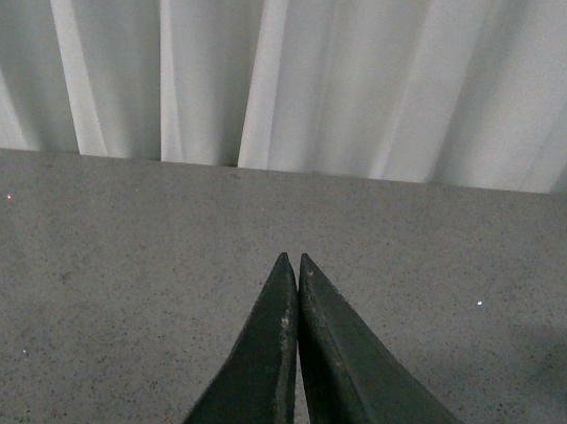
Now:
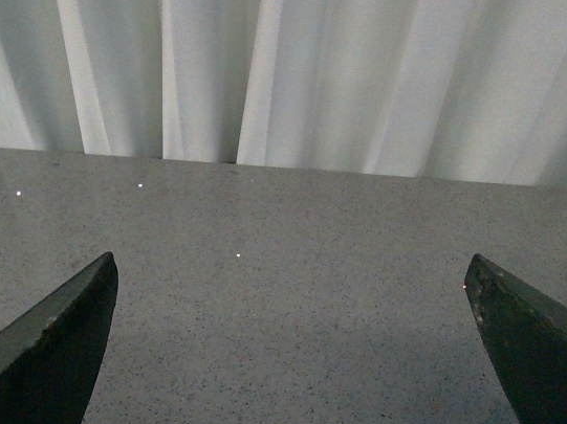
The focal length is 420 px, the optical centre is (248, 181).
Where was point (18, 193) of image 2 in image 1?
[8, 196]
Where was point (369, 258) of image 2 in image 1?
[377, 271]
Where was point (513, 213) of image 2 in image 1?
[527, 223]
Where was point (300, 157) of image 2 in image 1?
[304, 161]
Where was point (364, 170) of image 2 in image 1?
[371, 175]
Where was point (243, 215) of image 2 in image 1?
[244, 223]
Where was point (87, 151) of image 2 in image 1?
[82, 152]
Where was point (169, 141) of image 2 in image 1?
[167, 143]
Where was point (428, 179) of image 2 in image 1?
[438, 185]
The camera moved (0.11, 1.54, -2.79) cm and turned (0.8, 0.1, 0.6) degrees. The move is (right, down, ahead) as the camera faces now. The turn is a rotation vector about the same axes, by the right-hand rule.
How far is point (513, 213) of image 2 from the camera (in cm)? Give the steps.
Same point in image 1: (527, 223)
Lens distortion: small
With the camera's turn undone = (527, 223) rotated by (-0.8, -0.1, -0.6) degrees = (527, 226)
Disparity in x = 527 - 513 = 14 px
Pixels from centre = 527 - 248 = 279 px
Depth = (focal length * move right - pixels from centre * move ahead) / disparity = (420 * 0.11 - 279 * (-2.79)) / 14 = (46.2 - (-778.41)) / 14 = 824.61 / 14 = 58.9 cm
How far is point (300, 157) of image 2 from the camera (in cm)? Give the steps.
Same point in image 1: (304, 161)
Lens distortion: small
With the camera's turn undone = (304, 161) rotated by (-0.8, -0.1, -0.6) degrees = (303, 166)
Disparity in y = 166 - 157 = 9 px, too small to triangulate
Depth by eye: about 66.1 cm
